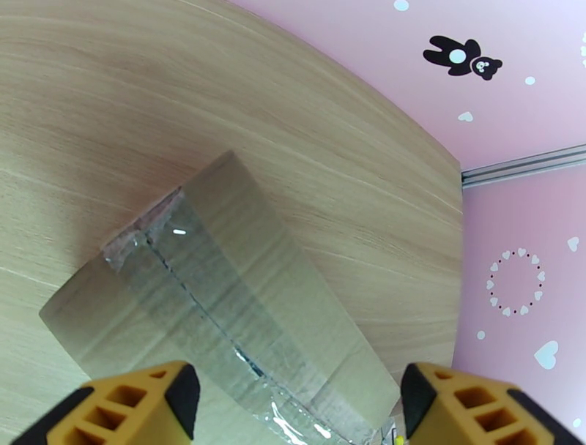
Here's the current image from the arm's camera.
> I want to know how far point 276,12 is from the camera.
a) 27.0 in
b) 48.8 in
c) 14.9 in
c)
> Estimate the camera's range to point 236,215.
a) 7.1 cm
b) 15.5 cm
b)
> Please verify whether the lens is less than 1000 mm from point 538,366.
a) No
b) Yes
b)
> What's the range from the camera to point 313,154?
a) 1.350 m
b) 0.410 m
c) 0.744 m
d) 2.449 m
b)
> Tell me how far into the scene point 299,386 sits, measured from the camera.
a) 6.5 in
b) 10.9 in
a)
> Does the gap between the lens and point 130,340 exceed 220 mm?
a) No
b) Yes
a)
